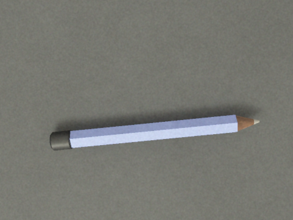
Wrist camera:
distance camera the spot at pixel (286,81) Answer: 18.3 cm
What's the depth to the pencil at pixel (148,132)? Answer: 18.2 cm
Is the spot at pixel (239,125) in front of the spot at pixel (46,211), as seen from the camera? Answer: yes
